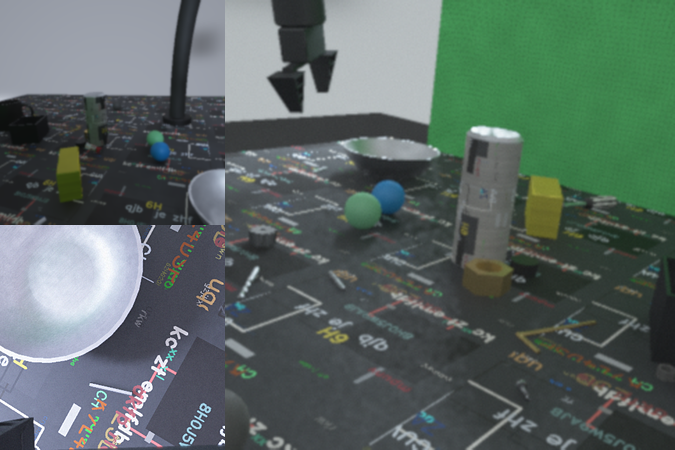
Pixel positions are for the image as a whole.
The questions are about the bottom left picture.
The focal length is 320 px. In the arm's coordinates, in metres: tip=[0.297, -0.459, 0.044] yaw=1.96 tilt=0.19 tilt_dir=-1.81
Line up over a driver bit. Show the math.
Driver bit: pixel (110, 388)
Spot straight below the gripper: (146, 398)
Error right in the image: about -0.028 m
Error up in the image: about 0.008 m
Image right, in the arm's axes = (cos(yaw), sin(yaw)) = (cos(1.96), sin(1.96)) = (-0.379, 0.925)
Image up, in the arm's axes = (-sin(yaw), cos(yaw)) = (-0.925, -0.379)
Move = error right * image right + error up * image up = -0.028 * (-0.379, 0.925) + 0.008 * (-0.925, -0.379) = (0.003, -0.029) m
Goal = tip + move = (0.297, -0.459) + (0.003, -0.029) = (0.300, -0.488) m
Distance to move = sqrt(0.003^2 + (-0.029)^2) = 0.029 m
Lined up before the move (within 0.02 m)? 0.029 >= 0.02, so no
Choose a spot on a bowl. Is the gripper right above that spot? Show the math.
Bowl: pixel (49, 268)
Spot straight below the gripper: (146, 398)
Error right in the image: about -0.077 m
Error up in the image: about 0.109 m
Image right, in the arm's axes = (cos(yaw), sin(yaw)) = (cos(1.96), sin(1.96)) = (-0.379, 0.925)
Image up, in the arm's axes = (-sin(yaw), cos(yaw)) = (-0.925, -0.379)
Move = error right * image right + error up * image up = -0.077 * (-0.379, 0.925) + 0.109 * (-0.925, -0.379) = (-0.072, -0.113) m
Goal = tip + move = (0.297, -0.459) + (-0.072, -0.113) = (0.225, -0.572) m
Distance to move = sqrt((-0.072)^2 + (-0.113)^2) = 0.134 m
Lined up (within 0.02 m)? 0.134 >= 0.02, so no
